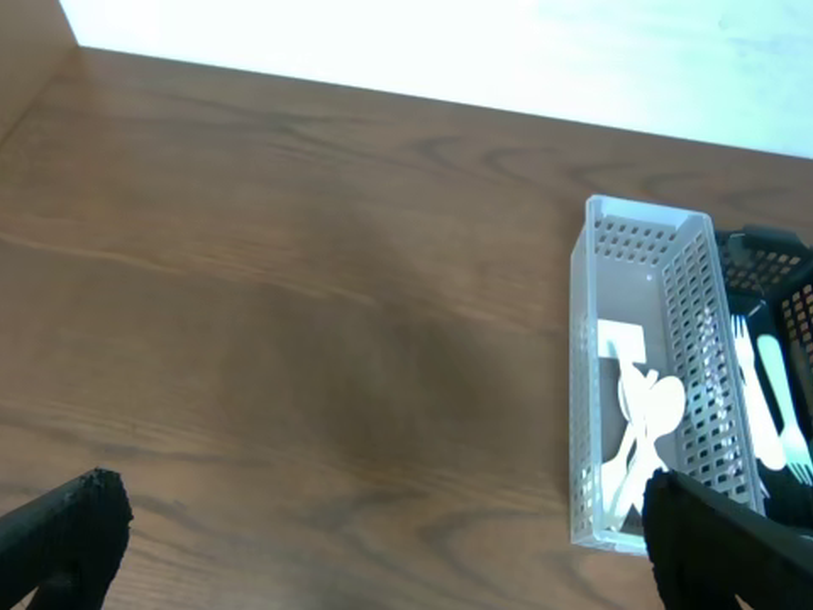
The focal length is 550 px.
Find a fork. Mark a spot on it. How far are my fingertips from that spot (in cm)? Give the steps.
Where the fingertips would meet: pixel (372, 500), depth ≈ 9.5 cm
Fork: pixel (800, 460), depth ≈ 50.6 cm
Ahead = object depth - fingertip depth = 50.6 - 9.5 = 41.1 cm
Right of the fingertips ≈ 39.4 cm
Down from the fingertips ≈ 11.0 cm
Total distance = sqrt(ahead^2 + right^2 + down^2) = sqrt(41.1^2 + 39.4^2 + 11.0^2) = 58.0 cm
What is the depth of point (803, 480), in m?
0.497
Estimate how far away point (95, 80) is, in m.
0.759
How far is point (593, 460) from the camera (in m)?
0.436
